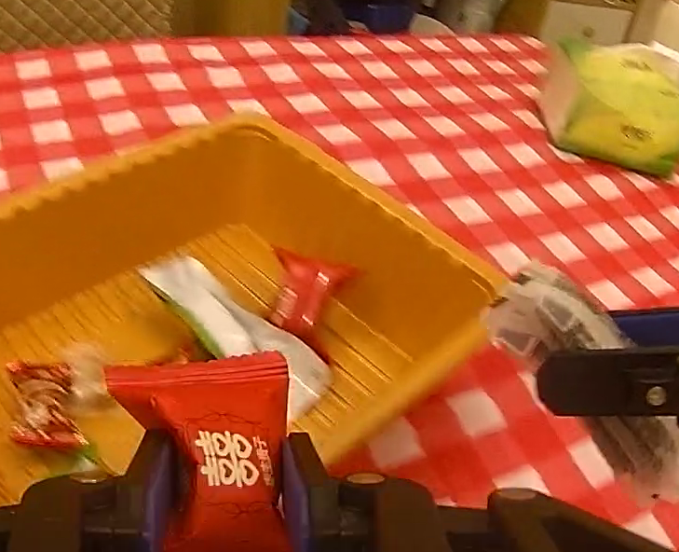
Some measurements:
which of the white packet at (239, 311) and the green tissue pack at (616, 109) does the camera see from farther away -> Probably the green tissue pack.
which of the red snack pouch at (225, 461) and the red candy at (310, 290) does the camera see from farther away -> Probably the red candy.
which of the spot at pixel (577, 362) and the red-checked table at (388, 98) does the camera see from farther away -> Probably the red-checked table at (388, 98).
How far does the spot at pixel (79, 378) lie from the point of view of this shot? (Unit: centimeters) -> Approximately 32.1 centimeters.
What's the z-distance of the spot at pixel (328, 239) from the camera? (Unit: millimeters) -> The depth is 415 millimeters.
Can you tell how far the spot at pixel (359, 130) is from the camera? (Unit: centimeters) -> The spot at pixel (359, 130) sits about 57.8 centimeters away.
